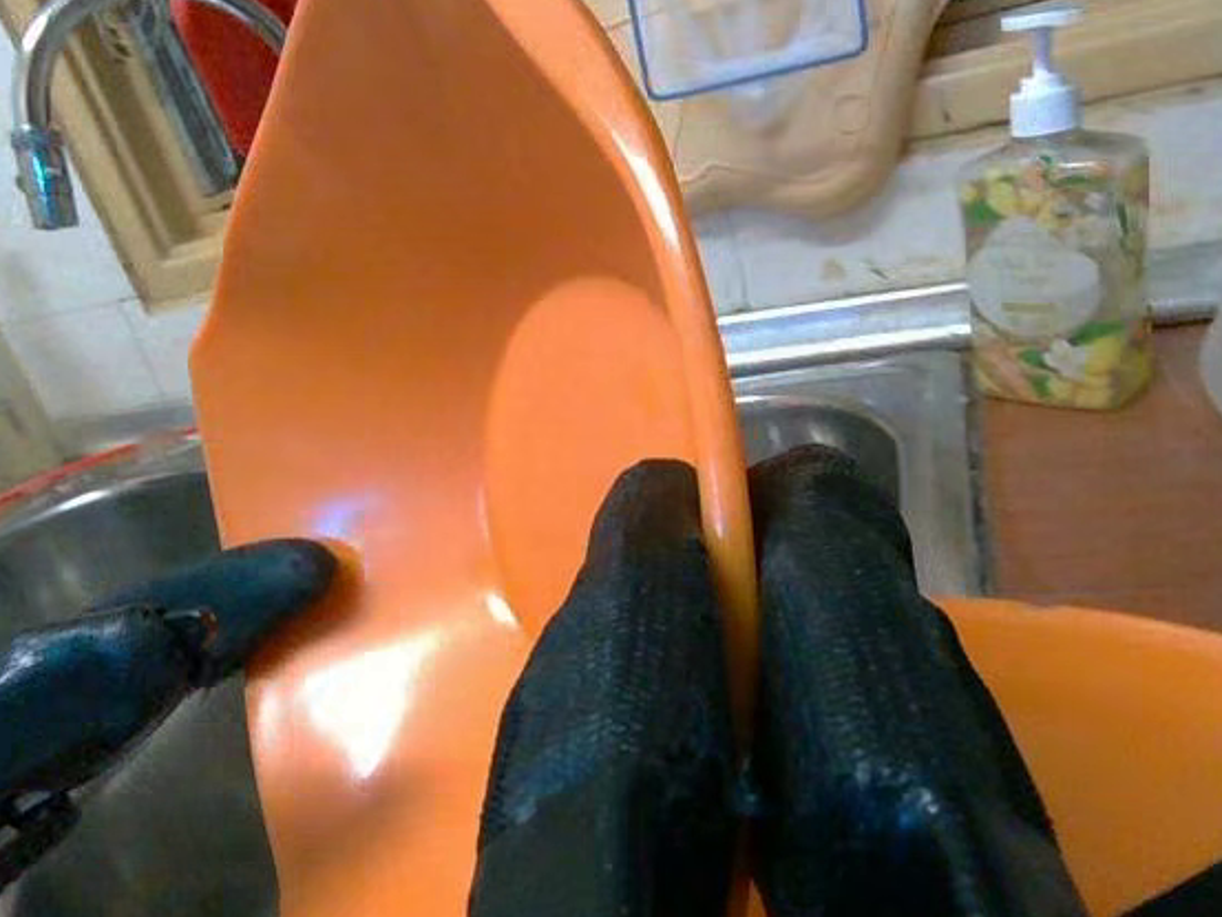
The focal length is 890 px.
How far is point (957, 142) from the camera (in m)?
0.52
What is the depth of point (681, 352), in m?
0.08
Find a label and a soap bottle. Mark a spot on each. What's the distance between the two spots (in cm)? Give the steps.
Label: at (1037, 288), depth ≈ 41.1 cm
Soap bottle: at (1057, 199), depth ≈ 38.9 cm
Difference across the image ≈ 3.7 cm
Depth difference = 41.1 - 38.9 = 2.2 cm
Distance = sqrt(difference across the image^2 + depth difference^2) = sqrt(3.7^2 + 2.2^2) = 4.3 cm
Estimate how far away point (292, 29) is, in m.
0.17
